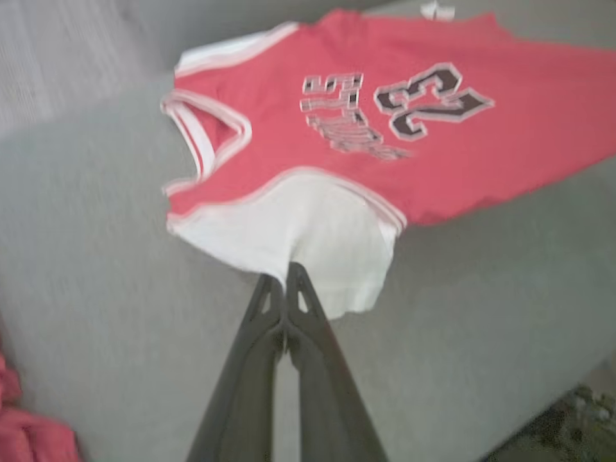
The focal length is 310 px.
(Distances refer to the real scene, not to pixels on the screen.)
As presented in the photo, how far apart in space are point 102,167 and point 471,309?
1.305 feet

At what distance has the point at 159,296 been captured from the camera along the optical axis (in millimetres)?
268

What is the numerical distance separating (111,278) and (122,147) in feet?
0.47

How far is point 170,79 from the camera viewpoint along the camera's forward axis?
0.36m

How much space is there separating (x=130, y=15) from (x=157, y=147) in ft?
2.65

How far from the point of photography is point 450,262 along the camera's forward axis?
0.32 metres

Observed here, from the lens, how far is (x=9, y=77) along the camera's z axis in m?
0.73

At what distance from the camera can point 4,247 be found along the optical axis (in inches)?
10.46

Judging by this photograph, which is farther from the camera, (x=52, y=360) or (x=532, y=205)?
(x=532, y=205)

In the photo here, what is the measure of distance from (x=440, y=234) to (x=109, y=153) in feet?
1.16

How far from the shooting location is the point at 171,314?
0.27m

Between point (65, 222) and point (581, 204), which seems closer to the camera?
point (65, 222)

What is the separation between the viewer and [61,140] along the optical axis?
1.033 feet

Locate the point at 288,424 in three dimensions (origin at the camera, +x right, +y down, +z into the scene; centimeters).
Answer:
(-1.6, 16.2, 25.2)

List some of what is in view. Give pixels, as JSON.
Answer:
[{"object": "white sleeve", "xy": [308, 231]}]

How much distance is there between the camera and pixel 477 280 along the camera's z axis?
32.3cm

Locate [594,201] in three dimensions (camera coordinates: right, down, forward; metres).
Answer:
(0.339, -0.035, 0.387)

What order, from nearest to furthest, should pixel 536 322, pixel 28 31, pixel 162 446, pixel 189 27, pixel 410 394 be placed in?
pixel 162 446 → pixel 410 394 → pixel 536 322 → pixel 189 27 → pixel 28 31
